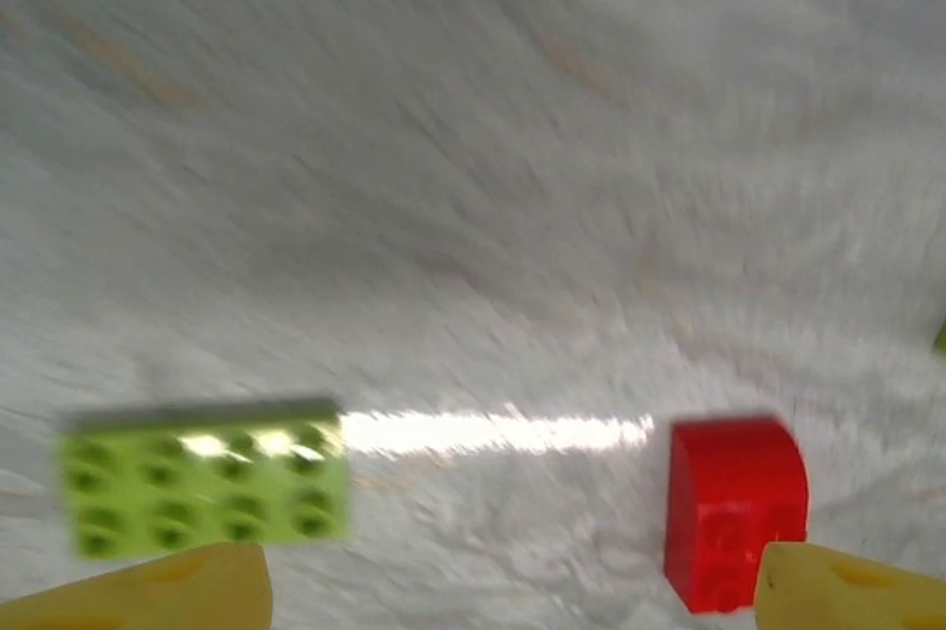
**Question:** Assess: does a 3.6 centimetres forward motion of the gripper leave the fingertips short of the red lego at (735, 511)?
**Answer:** Yes.

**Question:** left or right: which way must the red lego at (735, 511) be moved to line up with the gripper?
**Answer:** Left.

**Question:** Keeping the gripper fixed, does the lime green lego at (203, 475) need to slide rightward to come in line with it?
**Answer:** Yes.

